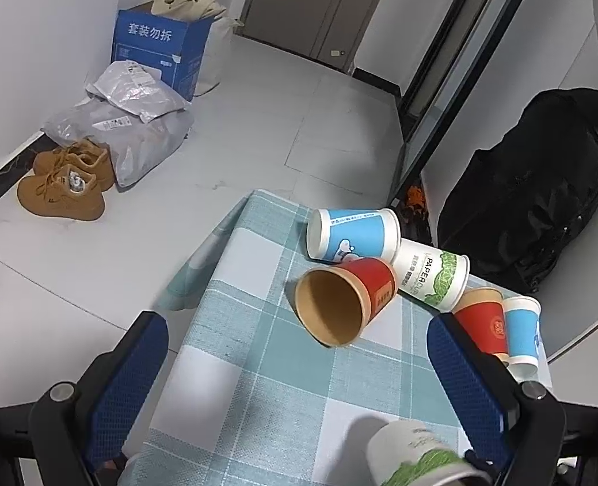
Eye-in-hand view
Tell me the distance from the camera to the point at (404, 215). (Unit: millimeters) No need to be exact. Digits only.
1159
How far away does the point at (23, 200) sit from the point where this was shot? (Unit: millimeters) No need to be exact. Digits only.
688
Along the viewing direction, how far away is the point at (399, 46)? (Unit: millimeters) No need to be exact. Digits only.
2015
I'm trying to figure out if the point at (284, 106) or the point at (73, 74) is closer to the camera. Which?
point at (73, 74)
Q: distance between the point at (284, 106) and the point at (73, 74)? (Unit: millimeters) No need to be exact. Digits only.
944
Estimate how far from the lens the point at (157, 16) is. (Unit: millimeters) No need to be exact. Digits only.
882
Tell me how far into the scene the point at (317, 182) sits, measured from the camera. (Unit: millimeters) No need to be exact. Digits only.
1203
